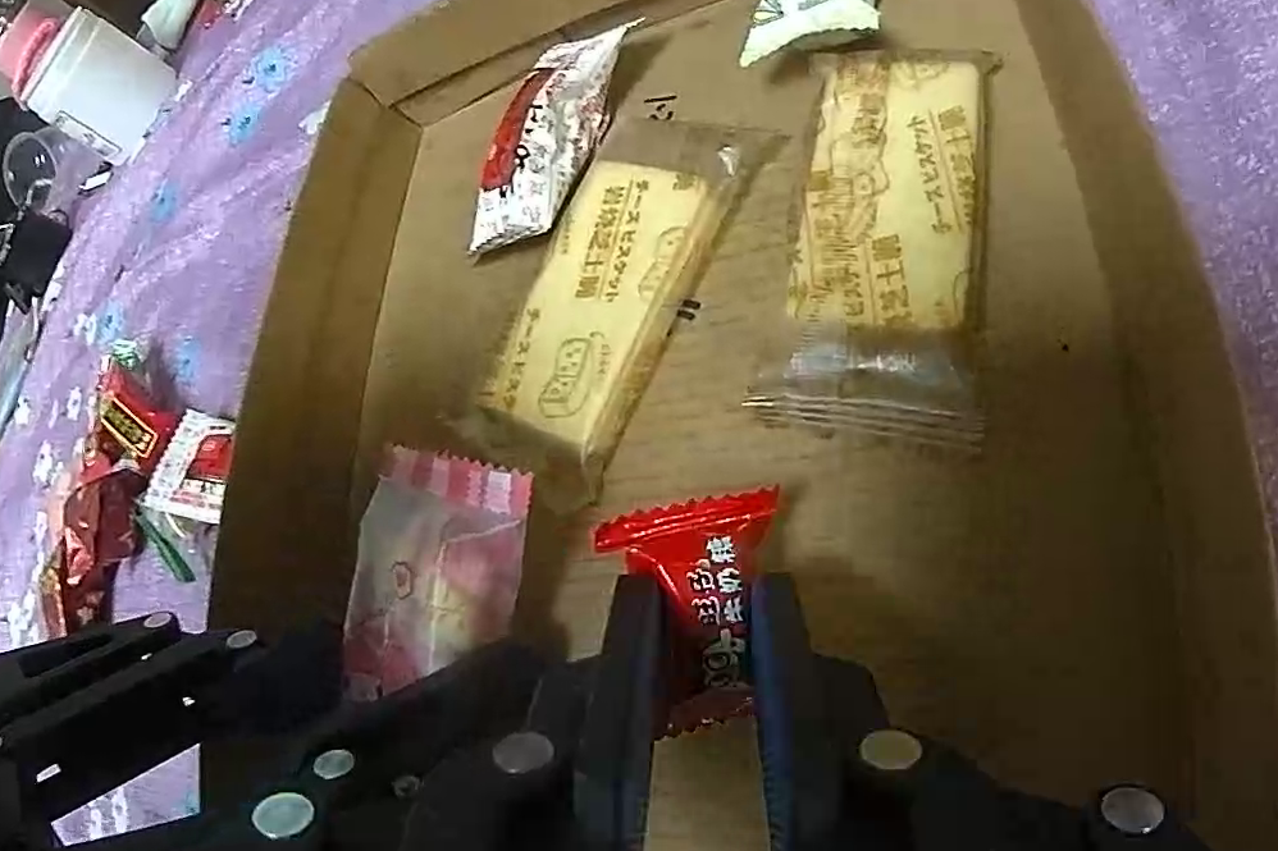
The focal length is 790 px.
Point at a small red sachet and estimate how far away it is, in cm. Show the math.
Position in the image: (699, 549)
Endpoints: (683, 503), (729, 718)
Apparent span = sqrt((729 - 683)**2 + (718 - 503)**2) = 220 px
Actual span ~ 3.5 cm
Distance from the camera = focal length * actual span / apparent span = 790 * 3.5 / 220 = 12.6 cm
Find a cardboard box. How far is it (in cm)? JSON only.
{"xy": [1063, 602], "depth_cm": 11.7}
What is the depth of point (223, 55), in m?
0.393
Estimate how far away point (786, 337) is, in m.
0.141
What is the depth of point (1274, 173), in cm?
11.7
